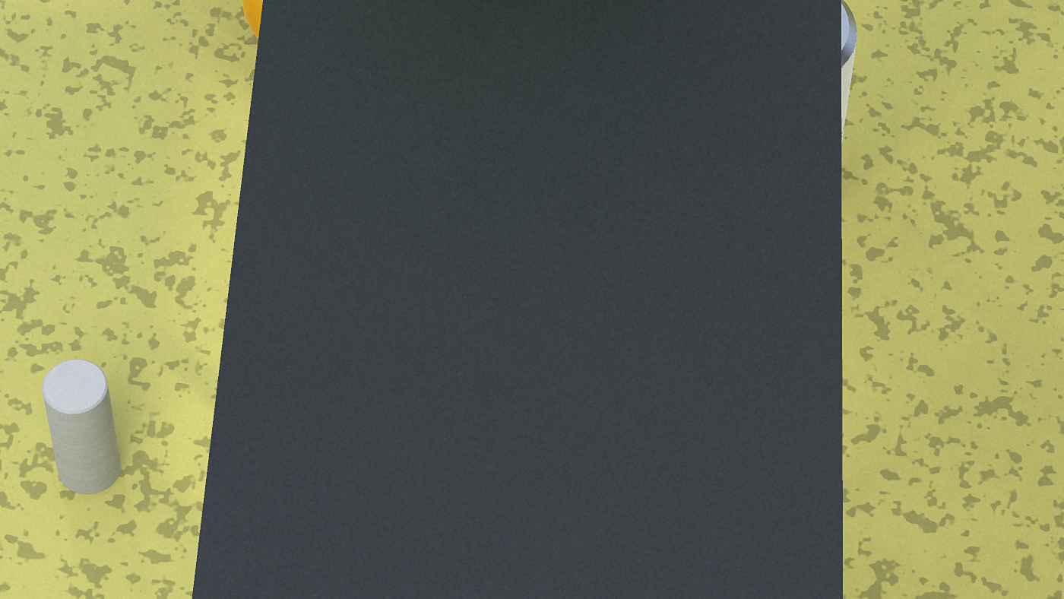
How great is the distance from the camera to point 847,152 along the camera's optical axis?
5.607 ft

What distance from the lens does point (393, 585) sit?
2.970 feet

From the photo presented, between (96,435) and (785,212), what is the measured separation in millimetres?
644

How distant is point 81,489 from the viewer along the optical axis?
1588 millimetres

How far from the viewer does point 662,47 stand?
1008mm

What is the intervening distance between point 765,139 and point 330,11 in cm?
13.4

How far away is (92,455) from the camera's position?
1565 millimetres

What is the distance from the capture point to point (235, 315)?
3.127ft

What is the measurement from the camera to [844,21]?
159.9 cm

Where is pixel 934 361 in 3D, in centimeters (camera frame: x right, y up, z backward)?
(19.1, -2.9, -164.0)

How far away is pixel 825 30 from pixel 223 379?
0.21m

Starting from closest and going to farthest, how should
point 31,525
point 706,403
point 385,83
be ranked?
point 706,403
point 385,83
point 31,525

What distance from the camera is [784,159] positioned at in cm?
98.6

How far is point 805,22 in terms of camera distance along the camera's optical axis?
39.92 inches

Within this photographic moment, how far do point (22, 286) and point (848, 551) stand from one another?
41.5 centimetres

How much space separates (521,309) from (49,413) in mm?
629

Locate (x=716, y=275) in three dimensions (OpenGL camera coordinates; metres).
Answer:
(0.051, 0.007, -0.962)

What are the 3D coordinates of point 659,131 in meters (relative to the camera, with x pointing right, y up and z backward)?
(0.037, 0.048, -0.991)

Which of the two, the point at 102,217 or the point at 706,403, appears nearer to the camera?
the point at 706,403

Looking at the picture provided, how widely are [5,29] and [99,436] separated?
0.930 feet

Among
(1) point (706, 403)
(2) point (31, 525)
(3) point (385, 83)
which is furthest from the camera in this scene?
(2) point (31, 525)

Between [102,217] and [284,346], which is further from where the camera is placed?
[102,217]
